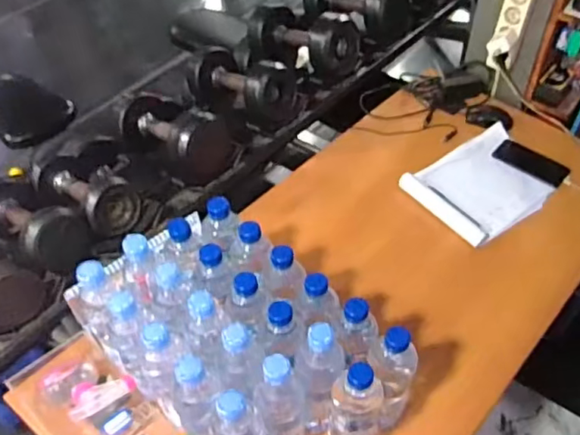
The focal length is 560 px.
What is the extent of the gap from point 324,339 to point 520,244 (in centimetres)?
56.8

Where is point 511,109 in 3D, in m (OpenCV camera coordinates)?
(0.572, -0.275, 1.449)

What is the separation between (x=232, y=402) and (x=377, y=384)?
202mm

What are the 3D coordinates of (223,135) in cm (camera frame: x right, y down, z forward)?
(-12.8, -15.9, 116.5)

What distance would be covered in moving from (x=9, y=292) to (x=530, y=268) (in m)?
0.91

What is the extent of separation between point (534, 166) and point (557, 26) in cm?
33.9

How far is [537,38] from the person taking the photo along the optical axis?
1366 millimetres

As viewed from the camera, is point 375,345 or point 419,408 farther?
point 419,408

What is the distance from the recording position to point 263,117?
1282 millimetres

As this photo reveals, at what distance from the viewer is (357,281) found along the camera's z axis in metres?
1.04

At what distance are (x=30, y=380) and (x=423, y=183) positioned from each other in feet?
2.79

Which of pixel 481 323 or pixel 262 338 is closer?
pixel 262 338

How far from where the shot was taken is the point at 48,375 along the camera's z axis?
0.86m

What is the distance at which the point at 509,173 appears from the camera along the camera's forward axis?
128.0cm

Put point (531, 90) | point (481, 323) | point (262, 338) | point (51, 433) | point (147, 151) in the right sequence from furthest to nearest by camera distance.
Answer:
point (531, 90) → point (147, 151) → point (481, 323) → point (51, 433) → point (262, 338)

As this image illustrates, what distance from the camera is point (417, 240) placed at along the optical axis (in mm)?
1104

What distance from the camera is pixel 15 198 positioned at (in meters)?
1.10

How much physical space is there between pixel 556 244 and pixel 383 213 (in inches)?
13.58

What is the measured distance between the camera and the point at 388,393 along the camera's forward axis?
2.358 ft

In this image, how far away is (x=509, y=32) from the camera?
1.35 m

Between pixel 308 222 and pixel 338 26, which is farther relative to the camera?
pixel 338 26

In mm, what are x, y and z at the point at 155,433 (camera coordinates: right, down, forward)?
(-205, 332, 850)

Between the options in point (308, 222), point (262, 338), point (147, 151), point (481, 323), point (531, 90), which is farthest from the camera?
point (531, 90)
